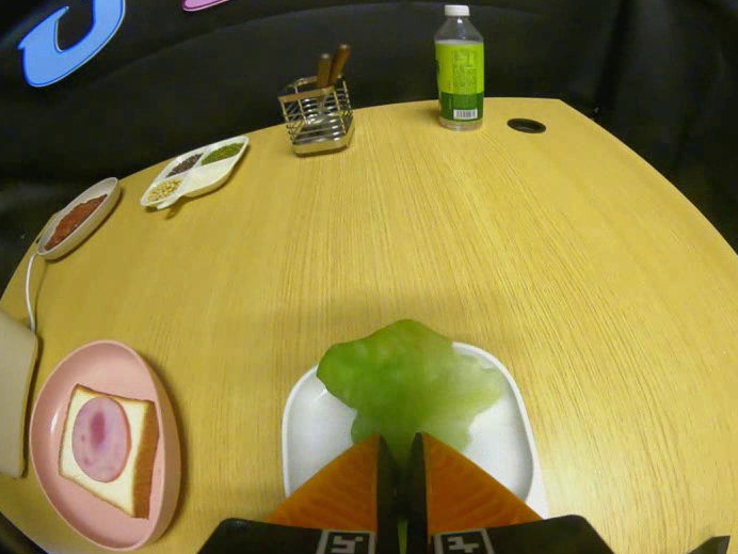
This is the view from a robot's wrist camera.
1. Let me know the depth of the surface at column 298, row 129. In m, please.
The range from the camera to the surface at column 298, row 129 is 0.420 m.
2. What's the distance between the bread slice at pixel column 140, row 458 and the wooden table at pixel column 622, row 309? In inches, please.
The 3D distance between the bread slice at pixel column 140, row 458 and the wooden table at pixel column 622, row 309 comes to 14.1 in.
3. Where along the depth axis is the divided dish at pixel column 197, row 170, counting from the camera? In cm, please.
From the lens, the divided dish at pixel column 197, row 170 is about 46.1 cm away.
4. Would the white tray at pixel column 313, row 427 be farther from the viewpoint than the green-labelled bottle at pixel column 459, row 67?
nope
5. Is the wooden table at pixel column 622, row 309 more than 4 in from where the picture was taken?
yep
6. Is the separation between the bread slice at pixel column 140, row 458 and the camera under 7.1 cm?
nope
